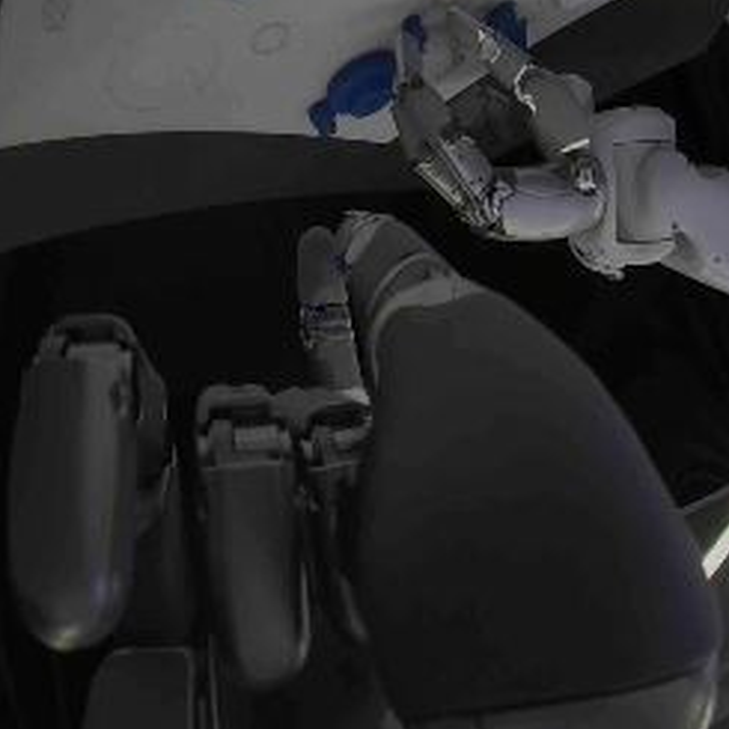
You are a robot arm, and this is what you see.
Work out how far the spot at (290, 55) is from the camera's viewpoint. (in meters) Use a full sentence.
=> By my estimate, the spot at (290, 55) is 0.220 meters from the camera.
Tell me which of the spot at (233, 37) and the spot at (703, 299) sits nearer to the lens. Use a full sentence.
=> Checking the spot at (233, 37) against the spot at (703, 299), the one with less depth is the spot at (233, 37).
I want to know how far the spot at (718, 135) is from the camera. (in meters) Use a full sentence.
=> The range from the camera to the spot at (718, 135) is 0.929 meters.
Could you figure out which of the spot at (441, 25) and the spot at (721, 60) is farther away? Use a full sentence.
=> Seen from the camera, of the spot at (441, 25) and the spot at (721, 60) the further one is the spot at (721, 60).
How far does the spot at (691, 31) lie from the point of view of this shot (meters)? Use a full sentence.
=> The z-distance from the camera to the spot at (691, 31) is 0.356 meters.
